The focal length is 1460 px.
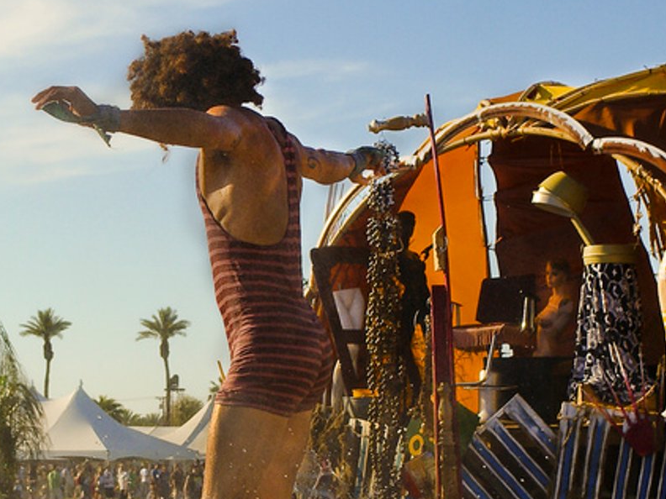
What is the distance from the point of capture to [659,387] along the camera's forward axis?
959cm

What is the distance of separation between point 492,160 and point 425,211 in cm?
110

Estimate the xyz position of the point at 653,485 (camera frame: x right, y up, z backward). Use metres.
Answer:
(1.77, -1.31, -8.24)

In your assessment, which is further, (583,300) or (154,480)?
(154,480)

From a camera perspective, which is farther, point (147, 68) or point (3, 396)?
point (3, 396)

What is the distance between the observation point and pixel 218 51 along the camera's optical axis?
406 cm

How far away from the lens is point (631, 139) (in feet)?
33.7

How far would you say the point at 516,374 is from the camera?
10.1 m

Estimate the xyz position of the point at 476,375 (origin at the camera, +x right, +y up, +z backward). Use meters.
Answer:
(1.45, -1.27, -14.96)

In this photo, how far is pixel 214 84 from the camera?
4045mm

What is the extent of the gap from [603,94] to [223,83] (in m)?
7.90

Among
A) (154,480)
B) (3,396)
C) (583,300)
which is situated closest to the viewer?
(583,300)

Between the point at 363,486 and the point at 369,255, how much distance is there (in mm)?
1596

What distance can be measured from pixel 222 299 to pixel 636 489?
4853 millimetres

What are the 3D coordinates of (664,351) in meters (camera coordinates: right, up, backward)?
(2.76, -0.85, -12.43)

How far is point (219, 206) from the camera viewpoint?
3.96 metres

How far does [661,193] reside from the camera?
1009 centimetres

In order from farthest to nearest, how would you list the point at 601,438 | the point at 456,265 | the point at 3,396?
1. the point at 3,396
2. the point at 456,265
3. the point at 601,438

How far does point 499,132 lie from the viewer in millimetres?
11606

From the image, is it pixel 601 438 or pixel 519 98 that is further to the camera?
pixel 519 98

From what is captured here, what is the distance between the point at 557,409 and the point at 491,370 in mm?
539

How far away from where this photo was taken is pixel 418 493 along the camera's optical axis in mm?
9346

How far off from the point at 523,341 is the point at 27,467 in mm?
23666
